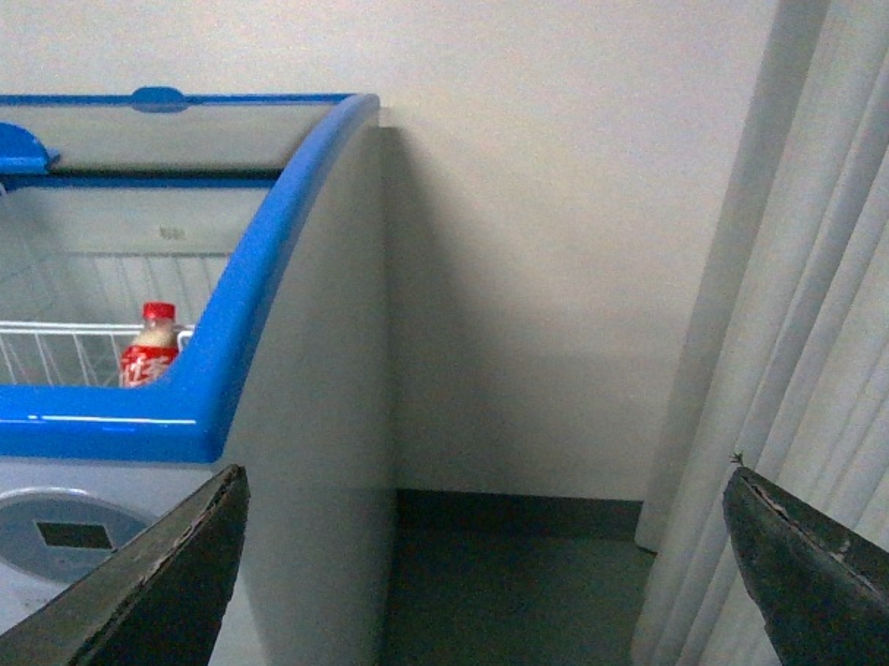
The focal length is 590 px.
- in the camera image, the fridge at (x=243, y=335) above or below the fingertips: above
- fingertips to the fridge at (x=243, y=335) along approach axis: 0.194 metres
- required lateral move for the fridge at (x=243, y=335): left
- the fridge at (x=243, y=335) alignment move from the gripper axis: 0.108 metres left / 0.073 metres down
